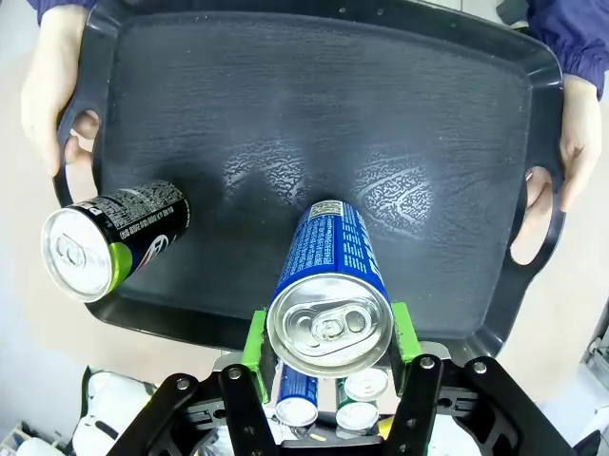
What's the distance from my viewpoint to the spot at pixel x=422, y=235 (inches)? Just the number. 11.1
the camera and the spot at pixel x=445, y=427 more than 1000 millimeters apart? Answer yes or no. no
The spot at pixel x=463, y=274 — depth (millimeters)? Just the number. 290
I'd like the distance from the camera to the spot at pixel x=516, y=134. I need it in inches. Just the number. 9.9
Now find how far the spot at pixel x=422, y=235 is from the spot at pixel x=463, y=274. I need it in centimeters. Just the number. 5.8
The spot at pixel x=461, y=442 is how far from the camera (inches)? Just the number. 24.5
